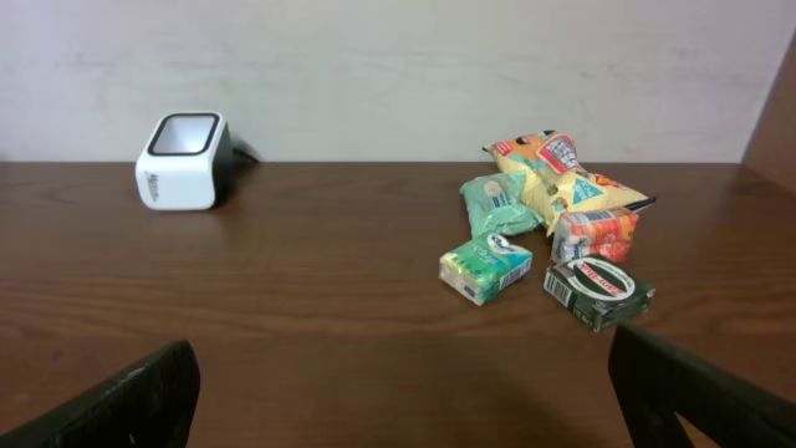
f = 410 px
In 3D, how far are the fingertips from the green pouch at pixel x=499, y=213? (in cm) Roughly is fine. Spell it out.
thirty-five centimetres
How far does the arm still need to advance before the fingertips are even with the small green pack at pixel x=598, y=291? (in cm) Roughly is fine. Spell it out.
twenty-one centimetres
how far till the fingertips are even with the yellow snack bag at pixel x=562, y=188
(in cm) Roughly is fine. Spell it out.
thirty-four centimetres
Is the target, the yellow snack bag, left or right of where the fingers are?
right
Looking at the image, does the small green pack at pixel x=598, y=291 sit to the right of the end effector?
yes
